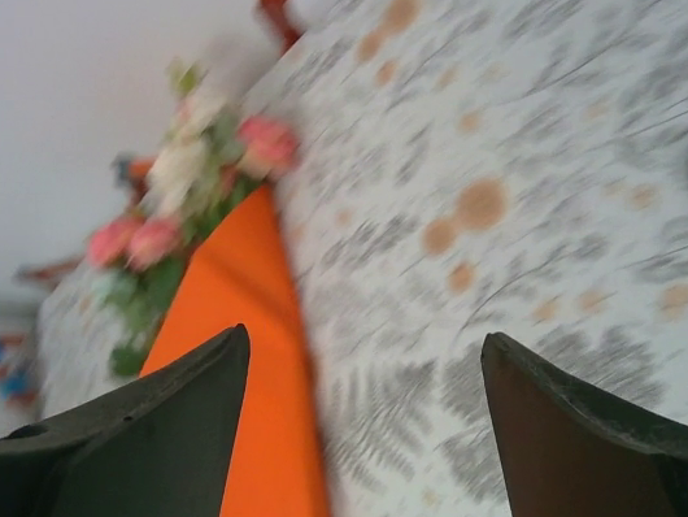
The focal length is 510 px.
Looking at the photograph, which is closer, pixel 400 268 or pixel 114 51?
pixel 400 268

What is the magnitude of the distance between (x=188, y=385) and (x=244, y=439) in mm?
377

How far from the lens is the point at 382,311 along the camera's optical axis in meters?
0.416

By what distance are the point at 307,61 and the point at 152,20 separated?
0.501ft

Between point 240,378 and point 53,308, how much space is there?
2.957 ft

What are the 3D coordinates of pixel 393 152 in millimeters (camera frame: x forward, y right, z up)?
(434, 43, 89)

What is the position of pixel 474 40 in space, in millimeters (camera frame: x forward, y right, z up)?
(396, 102, 169)

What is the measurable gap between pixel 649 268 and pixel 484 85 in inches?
7.15

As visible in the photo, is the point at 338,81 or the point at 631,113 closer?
the point at 631,113

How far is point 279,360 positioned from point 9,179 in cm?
47.6

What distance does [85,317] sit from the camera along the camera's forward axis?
2.660 feet

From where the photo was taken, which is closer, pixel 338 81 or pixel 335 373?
pixel 335 373

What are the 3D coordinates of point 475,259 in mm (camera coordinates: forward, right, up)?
(366, 96, -1)

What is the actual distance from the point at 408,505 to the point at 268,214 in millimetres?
290

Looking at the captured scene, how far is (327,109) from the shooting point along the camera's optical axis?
500 mm

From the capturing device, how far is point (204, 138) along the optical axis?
48.8 cm

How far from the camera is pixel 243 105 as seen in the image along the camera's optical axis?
600mm

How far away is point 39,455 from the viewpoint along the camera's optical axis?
57 mm

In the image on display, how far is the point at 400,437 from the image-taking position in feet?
1.265

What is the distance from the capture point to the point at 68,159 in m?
0.660

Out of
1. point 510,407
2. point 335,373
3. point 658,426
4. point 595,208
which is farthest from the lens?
point 335,373

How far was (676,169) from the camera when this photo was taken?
0.940 ft

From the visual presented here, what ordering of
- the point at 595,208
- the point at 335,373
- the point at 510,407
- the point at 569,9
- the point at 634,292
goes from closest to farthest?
1. the point at 510,407
2. the point at 634,292
3. the point at 595,208
4. the point at 569,9
5. the point at 335,373
